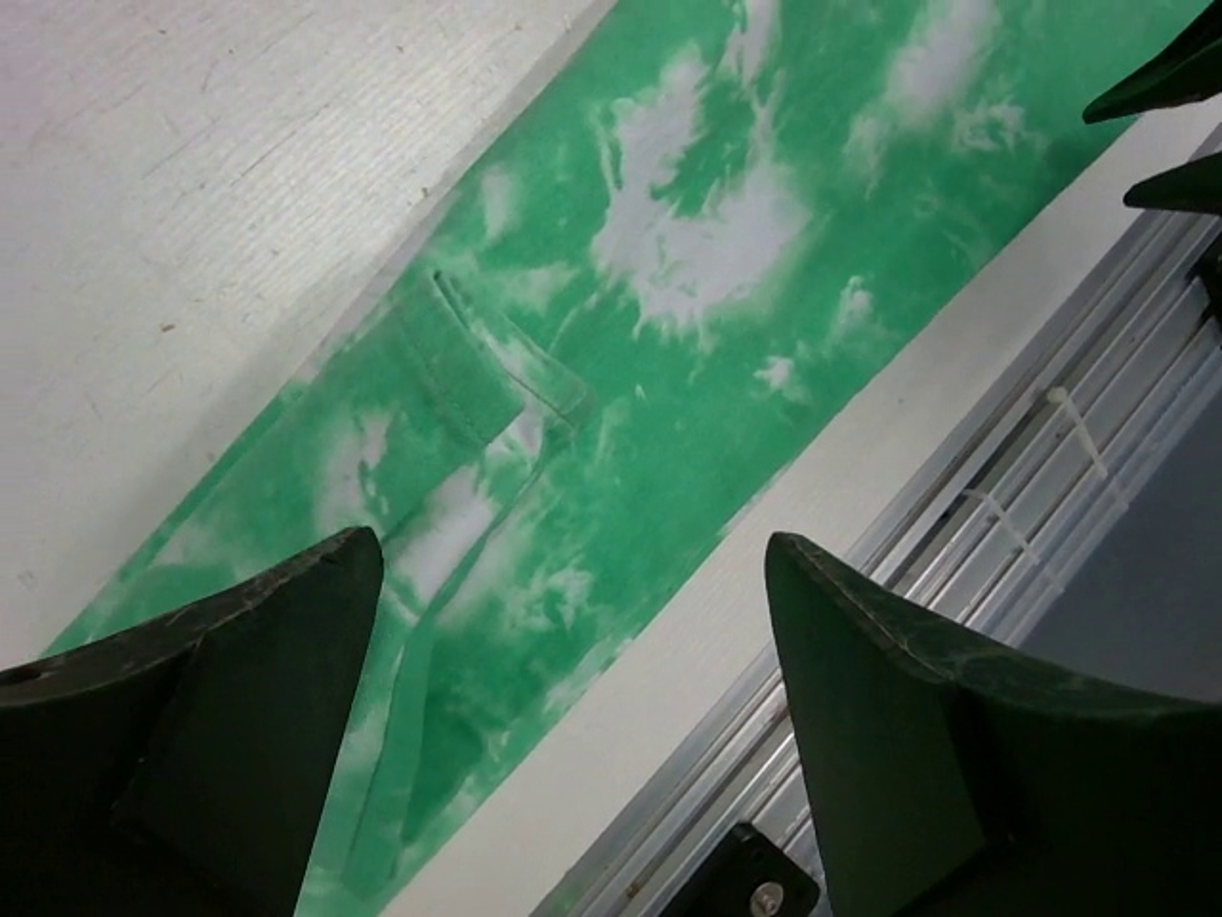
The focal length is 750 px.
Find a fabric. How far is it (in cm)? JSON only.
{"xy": [749, 190], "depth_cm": 29.5}
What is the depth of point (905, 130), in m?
0.320
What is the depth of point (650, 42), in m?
0.250
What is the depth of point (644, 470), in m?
0.297
